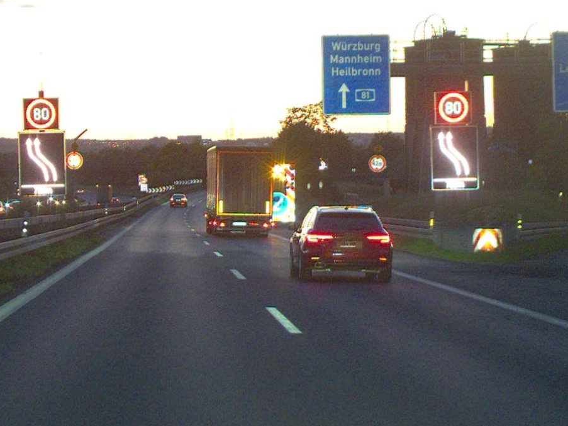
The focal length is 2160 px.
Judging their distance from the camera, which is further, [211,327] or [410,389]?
[211,327]

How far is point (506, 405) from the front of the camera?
16.2 m

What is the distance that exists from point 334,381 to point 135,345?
187 inches

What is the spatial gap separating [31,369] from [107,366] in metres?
0.71

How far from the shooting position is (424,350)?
2173cm

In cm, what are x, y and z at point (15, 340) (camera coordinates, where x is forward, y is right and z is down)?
(2287, -286, 135)

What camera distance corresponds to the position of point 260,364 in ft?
65.6

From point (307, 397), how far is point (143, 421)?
2209 millimetres

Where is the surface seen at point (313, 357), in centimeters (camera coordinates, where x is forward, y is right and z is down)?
(2056, 28, 137)

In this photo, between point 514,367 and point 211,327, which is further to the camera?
point 211,327

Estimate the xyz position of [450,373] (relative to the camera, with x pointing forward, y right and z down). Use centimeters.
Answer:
(1919, 147, 141)

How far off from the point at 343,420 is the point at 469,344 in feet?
27.3

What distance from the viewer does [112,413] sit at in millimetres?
15123

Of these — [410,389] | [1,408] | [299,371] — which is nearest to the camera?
[1,408]

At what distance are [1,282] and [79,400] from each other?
19.6 meters

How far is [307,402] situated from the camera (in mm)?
16061

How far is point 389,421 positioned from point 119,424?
188 centimetres

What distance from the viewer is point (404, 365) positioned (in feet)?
64.5

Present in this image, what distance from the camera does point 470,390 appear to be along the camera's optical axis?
17404 millimetres

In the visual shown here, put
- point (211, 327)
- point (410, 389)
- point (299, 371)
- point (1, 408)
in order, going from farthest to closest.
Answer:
point (211, 327) > point (299, 371) > point (410, 389) > point (1, 408)

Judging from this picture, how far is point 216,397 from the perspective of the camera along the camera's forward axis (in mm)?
16459

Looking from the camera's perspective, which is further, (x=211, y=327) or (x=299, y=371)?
(x=211, y=327)

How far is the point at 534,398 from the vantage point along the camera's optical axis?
1680 centimetres
